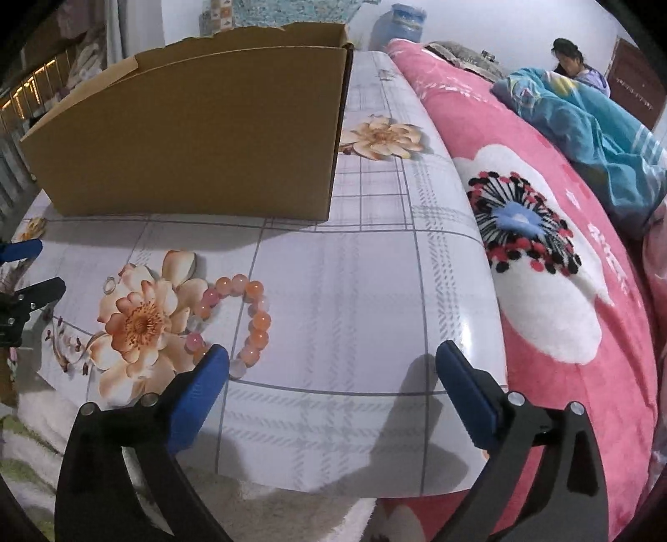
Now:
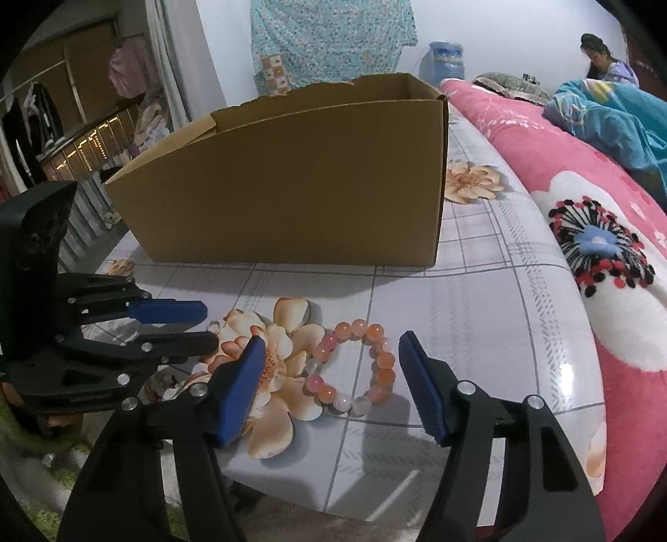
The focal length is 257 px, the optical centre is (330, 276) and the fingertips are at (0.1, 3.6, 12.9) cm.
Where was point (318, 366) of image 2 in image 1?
[199, 323]
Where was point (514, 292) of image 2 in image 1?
[410, 257]
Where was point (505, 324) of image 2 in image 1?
[396, 290]
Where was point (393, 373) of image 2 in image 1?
[266, 334]
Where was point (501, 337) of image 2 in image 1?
[390, 303]
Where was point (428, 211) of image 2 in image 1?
[322, 163]
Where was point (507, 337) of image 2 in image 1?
[396, 304]
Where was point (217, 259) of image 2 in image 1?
[119, 211]
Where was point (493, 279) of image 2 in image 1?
[389, 241]
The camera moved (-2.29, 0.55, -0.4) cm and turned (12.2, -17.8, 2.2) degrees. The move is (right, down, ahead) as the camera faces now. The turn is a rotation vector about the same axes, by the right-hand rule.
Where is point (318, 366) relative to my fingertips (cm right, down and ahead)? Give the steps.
In image 1: (199, 323)
Lens distortion: too large to triangulate
Depth by eye ≈ 14.0 cm
Right of the camera ≈ -0.7 cm
Down from the camera ≈ 5.1 cm
Offset = (right, down, depth) - fingertips = (-0.7, 5.1, 14.0) - (0.1, 3.6, 12.9) = (-0.8, 1.5, 1.1) cm
Would the fingertips close on that exact spot? maybe
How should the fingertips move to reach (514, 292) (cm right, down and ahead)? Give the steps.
In image 1: (410, 257)
Lens distortion: too large to triangulate
Depth by eye ≈ 12.9 cm
Right of the camera ≈ 11.4 cm
Down from the camera ≈ 1.0 cm
Offset = (right, down, depth) - fingertips = (11.4, 1.0, 12.9) - (0.1, 3.6, 12.9) = (11.3, -2.6, 0.0) cm
Would the fingertips close on that exact spot? no
